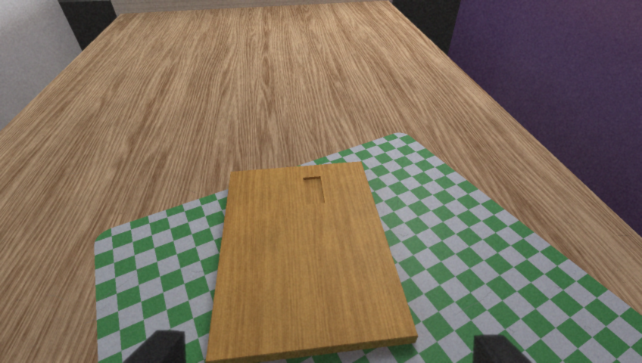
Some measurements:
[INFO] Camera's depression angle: 42 degrees
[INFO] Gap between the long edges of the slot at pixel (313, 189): 2 cm
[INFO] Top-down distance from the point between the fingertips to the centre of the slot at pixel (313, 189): 20 cm
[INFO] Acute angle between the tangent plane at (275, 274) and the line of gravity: 90 degrees
